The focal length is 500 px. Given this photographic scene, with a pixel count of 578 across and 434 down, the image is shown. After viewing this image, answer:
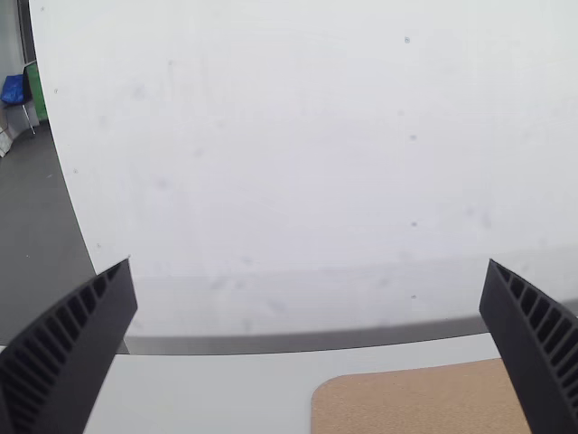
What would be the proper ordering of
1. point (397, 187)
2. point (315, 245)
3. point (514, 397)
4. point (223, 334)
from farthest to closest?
1. point (223, 334)
2. point (315, 245)
3. point (397, 187)
4. point (514, 397)

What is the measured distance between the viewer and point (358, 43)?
2.123 ft

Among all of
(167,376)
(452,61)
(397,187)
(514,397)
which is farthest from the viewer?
(397,187)

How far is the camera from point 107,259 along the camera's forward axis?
0.853 meters

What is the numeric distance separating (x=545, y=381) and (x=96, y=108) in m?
0.760

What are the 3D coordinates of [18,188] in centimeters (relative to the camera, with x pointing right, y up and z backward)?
(-218.4, 27.8, -309.4)

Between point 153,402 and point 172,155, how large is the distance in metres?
0.386

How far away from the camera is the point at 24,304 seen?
188.5 cm

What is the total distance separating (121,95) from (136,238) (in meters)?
0.259

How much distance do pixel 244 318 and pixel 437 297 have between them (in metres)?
0.356

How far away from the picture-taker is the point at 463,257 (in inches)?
32.45

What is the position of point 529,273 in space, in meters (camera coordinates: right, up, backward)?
(0.404, -0.088, -0.841)

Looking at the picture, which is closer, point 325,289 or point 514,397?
point 514,397

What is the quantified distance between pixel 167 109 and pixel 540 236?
658mm

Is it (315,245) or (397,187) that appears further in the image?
(315,245)

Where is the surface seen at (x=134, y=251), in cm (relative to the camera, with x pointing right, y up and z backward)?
(-31.7, -4.6, -84.1)

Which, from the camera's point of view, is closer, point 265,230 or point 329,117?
point 329,117

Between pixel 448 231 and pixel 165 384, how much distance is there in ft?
1.661

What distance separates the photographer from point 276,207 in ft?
2.579

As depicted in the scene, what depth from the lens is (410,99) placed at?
0.687 metres

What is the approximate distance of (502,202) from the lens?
76.8cm

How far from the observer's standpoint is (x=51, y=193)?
2915mm

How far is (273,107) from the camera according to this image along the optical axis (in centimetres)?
70.1
